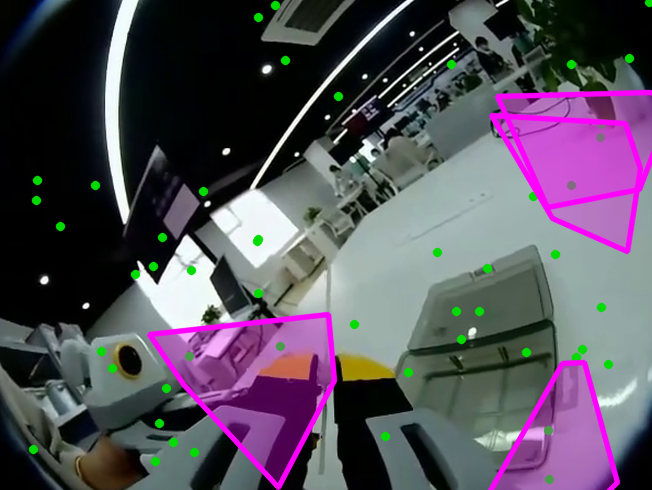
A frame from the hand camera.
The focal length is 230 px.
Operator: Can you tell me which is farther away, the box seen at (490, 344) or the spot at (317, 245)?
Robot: spot at (317, 245)
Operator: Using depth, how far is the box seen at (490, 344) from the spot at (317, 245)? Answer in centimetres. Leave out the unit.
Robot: 407.9
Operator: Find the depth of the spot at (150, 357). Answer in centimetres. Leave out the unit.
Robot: 12.8
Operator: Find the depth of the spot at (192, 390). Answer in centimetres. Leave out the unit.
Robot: 168.2
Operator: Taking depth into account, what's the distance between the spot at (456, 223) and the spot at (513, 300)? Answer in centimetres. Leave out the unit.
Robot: 31.2
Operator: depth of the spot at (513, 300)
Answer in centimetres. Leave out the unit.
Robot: 17.2
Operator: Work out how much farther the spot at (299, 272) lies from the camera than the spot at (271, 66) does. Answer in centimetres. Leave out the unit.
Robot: 206.0
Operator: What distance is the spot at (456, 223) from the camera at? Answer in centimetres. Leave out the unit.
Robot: 45.0
